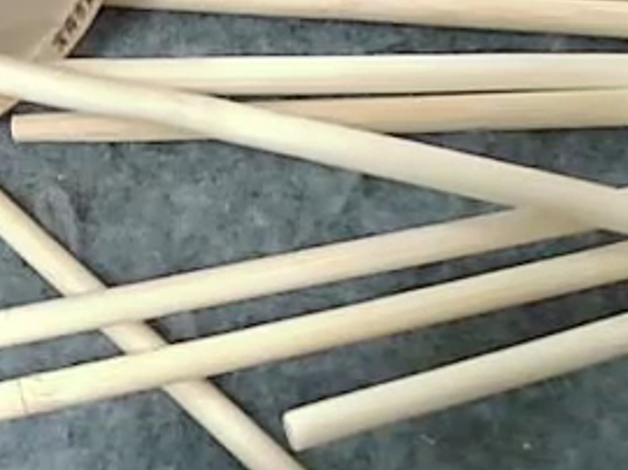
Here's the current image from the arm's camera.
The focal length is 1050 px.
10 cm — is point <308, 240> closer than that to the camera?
no

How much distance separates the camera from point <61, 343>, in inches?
6.3 in

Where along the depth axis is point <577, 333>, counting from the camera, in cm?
15.8 cm

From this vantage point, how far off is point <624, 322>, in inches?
6.3 in

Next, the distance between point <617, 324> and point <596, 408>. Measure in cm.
1.4 cm

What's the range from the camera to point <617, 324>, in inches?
6.3 in

